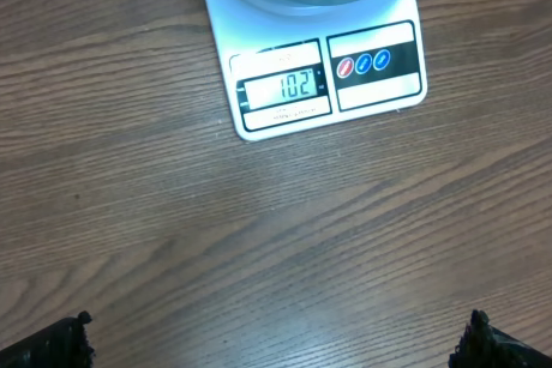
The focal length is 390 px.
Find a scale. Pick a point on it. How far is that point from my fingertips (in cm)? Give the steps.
Where the fingertips would meet: pixel (276, 341), depth: about 9.5 cm
Scale: pixel (323, 66), depth: about 29.1 cm
Forward = object depth - fingertip depth = 29.1 - 9.5 = 19.6 cm
Right of the fingertips: about 3.3 cm
Down from the fingertips: about -13.6 cm
Distance = sqrt(forward^2 + right^2 + down^2) = sqrt(19.6^2 + 3.3^2 + (-13.6)^2) = 24.1 cm
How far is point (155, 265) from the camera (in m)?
0.311
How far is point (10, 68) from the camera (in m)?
0.288
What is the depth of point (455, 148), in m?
0.326
